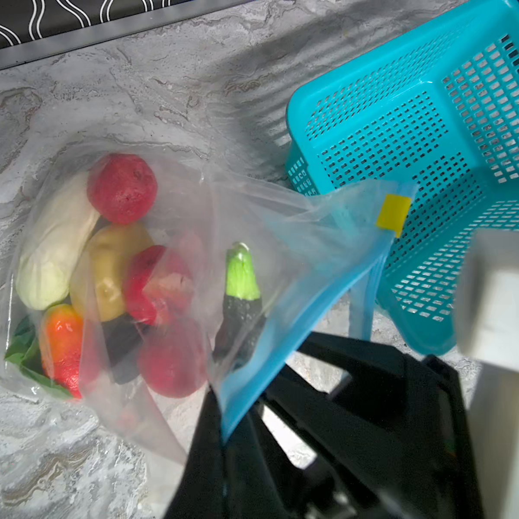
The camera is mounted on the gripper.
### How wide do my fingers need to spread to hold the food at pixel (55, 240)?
That'd be about 5.2 cm.

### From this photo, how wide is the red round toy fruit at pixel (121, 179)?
It's about 6.0 cm across.

